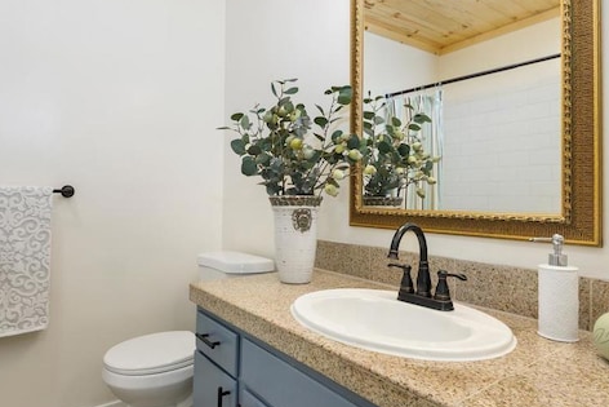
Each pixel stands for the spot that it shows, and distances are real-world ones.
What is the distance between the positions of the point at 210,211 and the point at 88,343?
0.91m

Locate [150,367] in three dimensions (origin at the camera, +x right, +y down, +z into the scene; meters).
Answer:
(-0.60, 0.63, 1.45)

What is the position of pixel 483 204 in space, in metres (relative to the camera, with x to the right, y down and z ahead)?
(0.49, 0.00, 1.13)

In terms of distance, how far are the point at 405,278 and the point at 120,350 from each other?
1.22 meters

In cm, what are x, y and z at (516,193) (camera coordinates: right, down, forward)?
(55, -3, 107)

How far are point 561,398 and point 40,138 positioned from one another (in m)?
1.99

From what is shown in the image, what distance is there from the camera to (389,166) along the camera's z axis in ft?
4.50

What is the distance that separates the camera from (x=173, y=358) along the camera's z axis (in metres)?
1.52

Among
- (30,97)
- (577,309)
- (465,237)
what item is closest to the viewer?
(577,309)

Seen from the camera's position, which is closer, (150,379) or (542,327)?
(542,327)

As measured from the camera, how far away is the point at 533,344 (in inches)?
32.7

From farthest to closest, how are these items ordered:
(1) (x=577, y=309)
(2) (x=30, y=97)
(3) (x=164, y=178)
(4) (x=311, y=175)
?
(3) (x=164, y=178), (2) (x=30, y=97), (4) (x=311, y=175), (1) (x=577, y=309)

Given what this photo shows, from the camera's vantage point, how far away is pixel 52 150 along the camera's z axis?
66.9 inches

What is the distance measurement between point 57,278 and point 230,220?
910 millimetres

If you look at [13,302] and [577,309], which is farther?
[13,302]

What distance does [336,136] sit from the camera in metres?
1.44

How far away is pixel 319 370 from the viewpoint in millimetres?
788

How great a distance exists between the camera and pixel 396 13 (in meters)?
1.38

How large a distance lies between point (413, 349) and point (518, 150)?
64cm

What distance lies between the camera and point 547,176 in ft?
3.33

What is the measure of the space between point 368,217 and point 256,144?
0.49 meters

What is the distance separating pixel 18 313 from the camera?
5.14ft

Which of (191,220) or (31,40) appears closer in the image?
(31,40)
